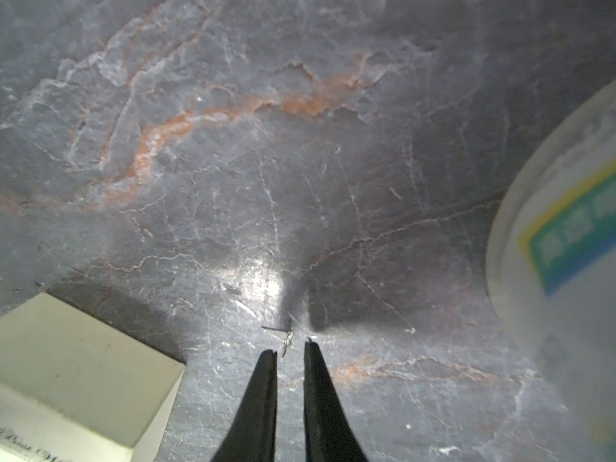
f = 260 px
Of the surface at x=77, y=299 and the white tub at x=582, y=239, the lower depth value goes to the white tub at x=582, y=239.
The Euclidean distance from the surface at x=88, y=173 to the surface at x=404, y=132 measures 0.115 meters.
From the lens, the surface at x=536, y=78 is about 0.070 meters away.
The distance separating the white tub at x=582, y=239 and the surface at x=130, y=26 is roughly 0.127 meters.
The surface at x=88, y=173 sits 0.093 meters from the camera.
Along the camera's viewing axis, the surface at x=445, y=270 is 0.092 meters out.
The camera sees the surface at x=348, y=163 at a depth of 0.082 meters.
